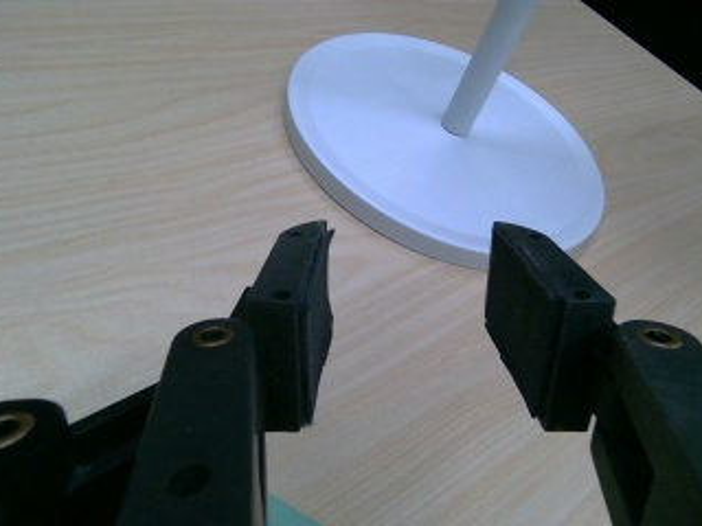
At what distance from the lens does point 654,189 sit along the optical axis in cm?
34.0

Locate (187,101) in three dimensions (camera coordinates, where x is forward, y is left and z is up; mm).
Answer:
(260, 88, 87)

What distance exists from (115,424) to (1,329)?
0.124 metres

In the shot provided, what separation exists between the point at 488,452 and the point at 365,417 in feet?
0.164

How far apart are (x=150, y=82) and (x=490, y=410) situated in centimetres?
24.0

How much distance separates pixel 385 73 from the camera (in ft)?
1.018

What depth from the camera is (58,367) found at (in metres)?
0.161

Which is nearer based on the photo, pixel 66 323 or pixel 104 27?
pixel 66 323

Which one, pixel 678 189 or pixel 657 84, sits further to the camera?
pixel 657 84

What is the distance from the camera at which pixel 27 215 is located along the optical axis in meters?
0.192

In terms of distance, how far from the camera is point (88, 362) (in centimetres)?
16.4

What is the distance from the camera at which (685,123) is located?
0.435m

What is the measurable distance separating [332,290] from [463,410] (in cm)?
7.4

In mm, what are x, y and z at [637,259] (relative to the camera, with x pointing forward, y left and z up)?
(281, -176, 2)

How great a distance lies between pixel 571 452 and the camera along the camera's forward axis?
0.619 ft

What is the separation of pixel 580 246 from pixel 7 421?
0.875ft

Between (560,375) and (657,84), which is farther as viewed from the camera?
(657,84)

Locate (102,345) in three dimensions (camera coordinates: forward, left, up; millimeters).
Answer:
(168, 86, -28)

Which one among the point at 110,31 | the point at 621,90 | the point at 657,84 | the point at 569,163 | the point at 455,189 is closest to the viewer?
the point at 455,189

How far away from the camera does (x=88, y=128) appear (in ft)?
0.752

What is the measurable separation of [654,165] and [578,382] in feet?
1.193

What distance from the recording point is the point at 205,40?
300 mm

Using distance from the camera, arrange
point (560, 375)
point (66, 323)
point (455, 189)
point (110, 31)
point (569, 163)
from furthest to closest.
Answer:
1. point (569, 163)
2. point (110, 31)
3. point (455, 189)
4. point (66, 323)
5. point (560, 375)
